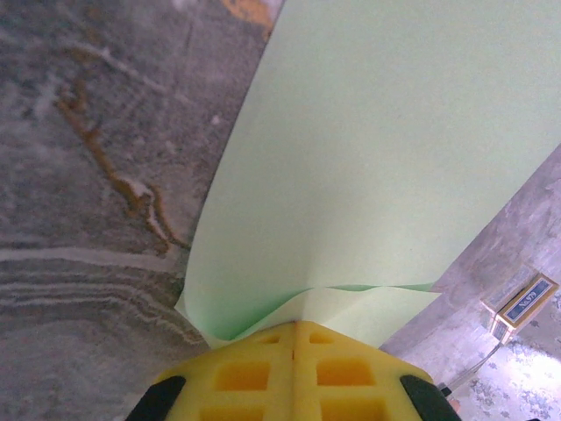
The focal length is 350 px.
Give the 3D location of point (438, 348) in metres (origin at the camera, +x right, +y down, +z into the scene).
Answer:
(0.113, 0.101, 0.251)

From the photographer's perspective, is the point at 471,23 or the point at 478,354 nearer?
the point at 471,23

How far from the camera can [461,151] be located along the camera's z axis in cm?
8.9

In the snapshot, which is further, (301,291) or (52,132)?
(301,291)

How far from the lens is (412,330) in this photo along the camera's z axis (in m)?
0.171

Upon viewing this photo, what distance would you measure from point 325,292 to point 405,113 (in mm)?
48

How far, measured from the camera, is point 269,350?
0.240 ft

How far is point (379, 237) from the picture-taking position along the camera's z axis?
90 mm

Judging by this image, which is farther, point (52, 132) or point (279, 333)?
point (279, 333)

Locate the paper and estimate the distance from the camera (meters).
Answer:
[386,158], 0.071 meters

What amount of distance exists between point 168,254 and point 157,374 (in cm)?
3.3

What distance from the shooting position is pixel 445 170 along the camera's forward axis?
3.54 inches

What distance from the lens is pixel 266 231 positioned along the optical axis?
63 mm

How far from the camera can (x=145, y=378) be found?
2.69 inches

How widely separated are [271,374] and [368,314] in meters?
0.063

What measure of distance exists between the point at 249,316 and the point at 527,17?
0.086 meters

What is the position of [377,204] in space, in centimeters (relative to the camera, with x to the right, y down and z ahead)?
(2.1, -0.1, 8.0)

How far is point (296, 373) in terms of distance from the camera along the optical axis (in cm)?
6.4
